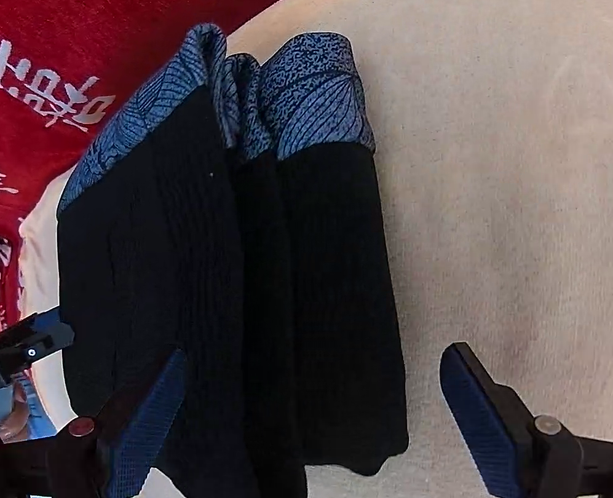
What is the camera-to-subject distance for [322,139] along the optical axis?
0.121 metres

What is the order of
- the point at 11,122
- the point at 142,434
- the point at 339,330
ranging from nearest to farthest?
the point at 142,434
the point at 339,330
the point at 11,122

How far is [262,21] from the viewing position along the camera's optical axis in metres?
0.179

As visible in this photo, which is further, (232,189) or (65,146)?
(65,146)

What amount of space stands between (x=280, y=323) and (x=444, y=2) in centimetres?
13.4

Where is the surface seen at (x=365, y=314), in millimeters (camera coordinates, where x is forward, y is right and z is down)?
(114, 18, 20)

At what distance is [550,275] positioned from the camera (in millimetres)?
100

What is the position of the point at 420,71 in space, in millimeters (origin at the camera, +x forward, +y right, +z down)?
(126, 43, -67)

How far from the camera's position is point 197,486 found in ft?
0.393

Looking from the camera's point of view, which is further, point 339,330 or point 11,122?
point 11,122

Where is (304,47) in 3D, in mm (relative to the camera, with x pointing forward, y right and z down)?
(129, -1, -77)

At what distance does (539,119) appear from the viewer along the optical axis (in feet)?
0.329

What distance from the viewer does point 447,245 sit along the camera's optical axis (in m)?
0.122

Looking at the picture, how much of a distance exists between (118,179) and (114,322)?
0.266ft

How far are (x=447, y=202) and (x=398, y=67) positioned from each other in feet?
0.186

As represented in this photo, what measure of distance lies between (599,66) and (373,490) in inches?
7.20

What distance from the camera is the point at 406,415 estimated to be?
0.116 m

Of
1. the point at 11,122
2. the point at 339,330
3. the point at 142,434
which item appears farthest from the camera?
the point at 11,122

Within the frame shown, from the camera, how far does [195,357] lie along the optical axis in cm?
12.3

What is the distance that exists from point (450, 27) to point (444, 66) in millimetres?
17

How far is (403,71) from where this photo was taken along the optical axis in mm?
130

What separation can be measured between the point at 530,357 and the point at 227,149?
12.2cm
